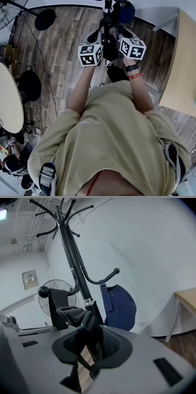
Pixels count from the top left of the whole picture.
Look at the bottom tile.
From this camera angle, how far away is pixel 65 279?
1.259 m

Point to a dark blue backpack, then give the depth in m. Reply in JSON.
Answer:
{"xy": [120, 307], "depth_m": 0.183}

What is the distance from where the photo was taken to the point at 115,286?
0.613 ft

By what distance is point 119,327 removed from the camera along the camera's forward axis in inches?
7.48

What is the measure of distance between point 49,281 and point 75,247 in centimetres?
115.3

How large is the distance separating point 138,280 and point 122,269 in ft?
0.739

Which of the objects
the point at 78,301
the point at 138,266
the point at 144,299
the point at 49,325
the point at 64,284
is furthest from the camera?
the point at 49,325

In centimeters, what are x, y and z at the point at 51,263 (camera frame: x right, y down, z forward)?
(-149.2, -107.1, 140.2)

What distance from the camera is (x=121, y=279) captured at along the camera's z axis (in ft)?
2.210

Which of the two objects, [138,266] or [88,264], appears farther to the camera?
[88,264]

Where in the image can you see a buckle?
(80,318)

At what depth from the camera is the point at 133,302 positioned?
7.73 inches

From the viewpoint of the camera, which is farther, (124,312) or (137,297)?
(137,297)

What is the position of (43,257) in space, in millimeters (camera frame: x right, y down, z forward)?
(-2011, -1468, 1413)

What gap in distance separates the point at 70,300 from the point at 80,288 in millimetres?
1121

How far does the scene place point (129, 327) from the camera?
20.1 centimetres

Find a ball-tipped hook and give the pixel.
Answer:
(44, 291)

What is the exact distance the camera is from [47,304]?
94.7cm

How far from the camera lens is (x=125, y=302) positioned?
0.185 metres

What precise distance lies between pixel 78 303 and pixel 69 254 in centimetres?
123.5
